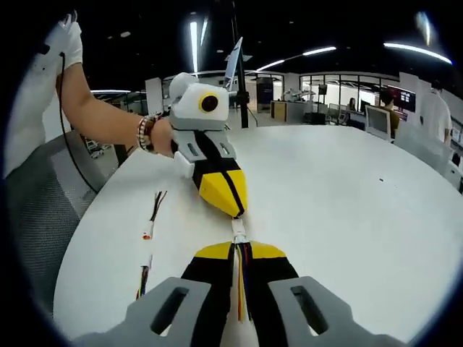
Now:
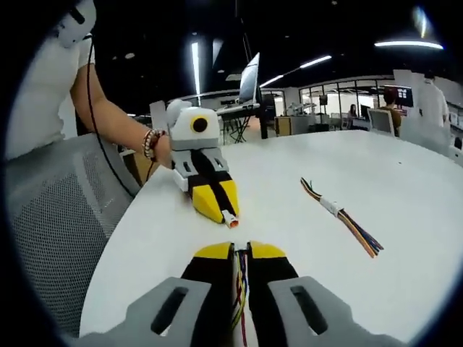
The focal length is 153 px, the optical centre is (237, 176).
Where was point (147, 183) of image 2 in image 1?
[111, 177]
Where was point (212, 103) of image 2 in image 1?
[208, 81]
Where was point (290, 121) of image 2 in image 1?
[286, 106]
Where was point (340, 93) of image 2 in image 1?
[341, 85]
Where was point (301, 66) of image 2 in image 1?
[304, 54]
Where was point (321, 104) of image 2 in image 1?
[320, 93]
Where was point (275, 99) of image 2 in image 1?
[274, 83]
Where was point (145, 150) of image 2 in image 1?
moved
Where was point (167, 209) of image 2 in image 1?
[113, 210]
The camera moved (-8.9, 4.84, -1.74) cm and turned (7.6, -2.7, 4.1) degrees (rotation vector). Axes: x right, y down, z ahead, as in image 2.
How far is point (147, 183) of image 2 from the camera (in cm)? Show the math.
Match in image 1: (111, 177)
Lens distortion: too large to triangulate
Depth: about 32.3 cm
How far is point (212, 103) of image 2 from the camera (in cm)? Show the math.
Match in image 1: (208, 81)
Lens distortion: too large to triangulate
Depth: about 553.4 cm
